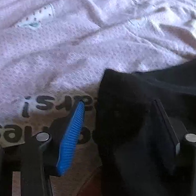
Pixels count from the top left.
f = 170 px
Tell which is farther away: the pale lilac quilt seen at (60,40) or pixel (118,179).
Farther: the pale lilac quilt seen at (60,40)
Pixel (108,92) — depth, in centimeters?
Approximately 14.5 cm.
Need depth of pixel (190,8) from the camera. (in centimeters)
Estimated at 30.8 cm.
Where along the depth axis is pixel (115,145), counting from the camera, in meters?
Maybe 0.128 m.
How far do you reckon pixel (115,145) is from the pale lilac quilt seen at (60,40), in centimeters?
Close to 13.6 cm.
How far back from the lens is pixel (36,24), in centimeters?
About 20.3 cm.
